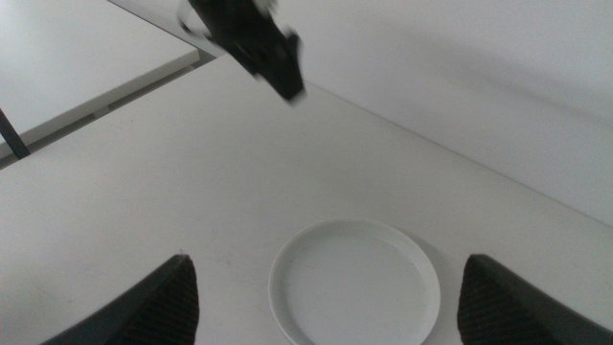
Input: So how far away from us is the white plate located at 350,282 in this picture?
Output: 505 mm
